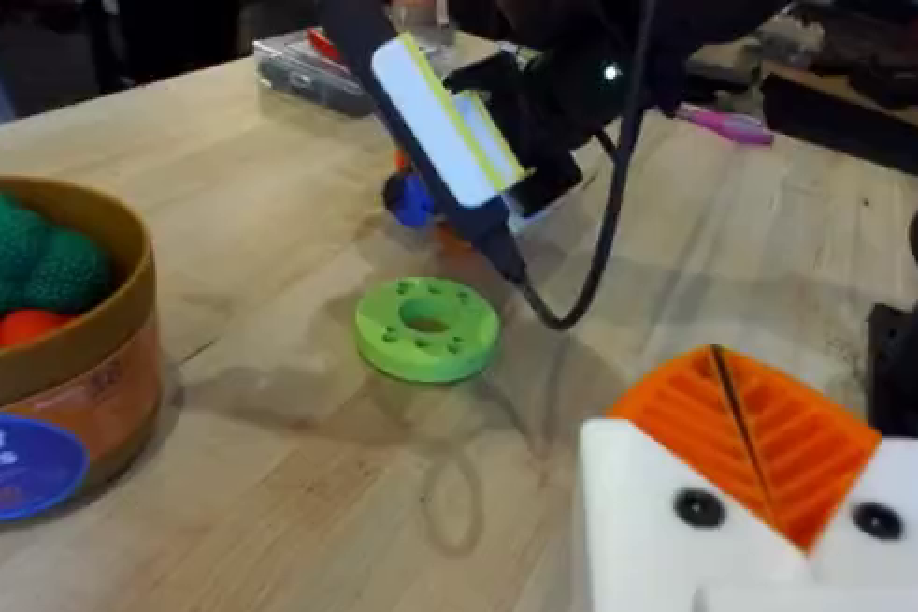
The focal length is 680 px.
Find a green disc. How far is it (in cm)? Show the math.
Position in the image: (427, 324)
Edge pixels: (356, 330), (498, 330)
Span in the image = 498 - 356 = 142 px
Actual span ≈ 8.6 cm
Distance from the camera = focal length × actual span / span in the image = 680 × 8.6 / 142 = 41.2 cm
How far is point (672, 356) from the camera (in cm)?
47.5
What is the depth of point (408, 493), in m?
0.343
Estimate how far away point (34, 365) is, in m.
0.246
